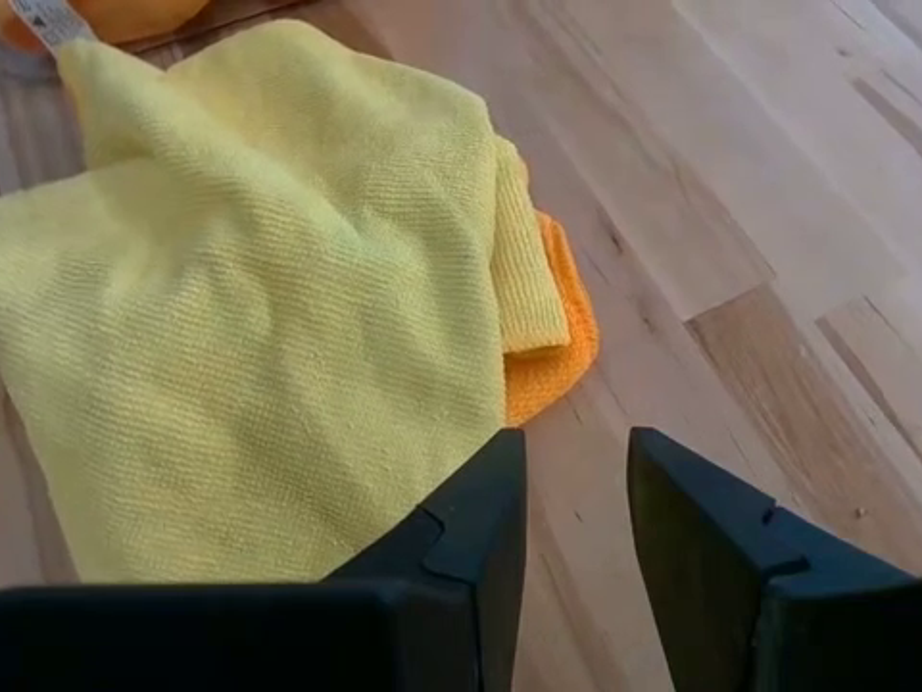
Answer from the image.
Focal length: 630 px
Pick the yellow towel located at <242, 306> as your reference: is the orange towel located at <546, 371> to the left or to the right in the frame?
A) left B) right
B

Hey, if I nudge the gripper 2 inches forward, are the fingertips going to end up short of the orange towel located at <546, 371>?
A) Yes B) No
A

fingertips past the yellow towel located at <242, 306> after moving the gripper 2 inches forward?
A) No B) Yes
A

